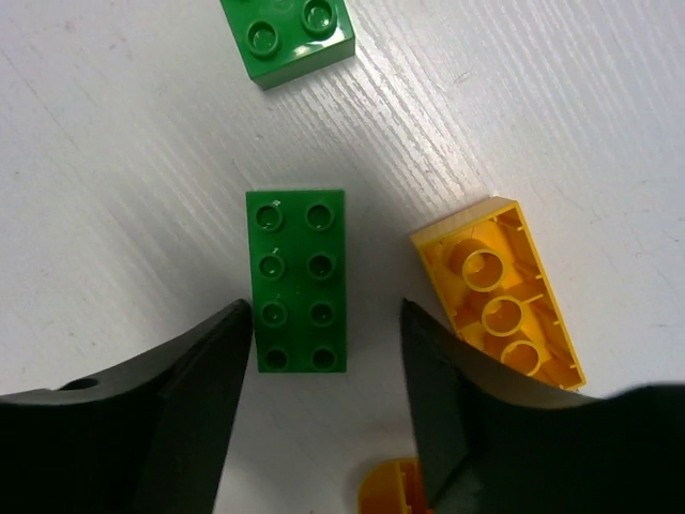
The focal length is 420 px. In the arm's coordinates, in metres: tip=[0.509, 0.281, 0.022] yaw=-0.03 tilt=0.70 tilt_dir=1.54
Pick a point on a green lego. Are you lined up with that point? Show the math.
Green lego: pixel (295, 227)
Spot straight below the gripper: (325, 309)
Offset right in the image ≈ -0.009 m
Offset up in the image ≈ 0.030 m
Image right, in the arm's axes = (cos(yaw), sin(yaw)) = (cos(-0.03), sin(-0.03)) = (1.000, -0.030)
Image up, in the arm's axes = (-sin(yaw), cos(yaw)) = (0.030, 1.000)
Move = offset right * image right + offset up * image up = -0.009 * (1.000, -0.030) + 0.030 * (0.030, 1.000) = (-0.008, 0.030) m
New position = tip + move = (0.509, 0.281) + (-0.008, 0.030) = (0.501, 0.311) m
Distance to move = sqrt((-0.008)^2 + 0.030^2) = 0.031 m
Lined up (within 0.02 m)? 0.031 >= 0.02, so no
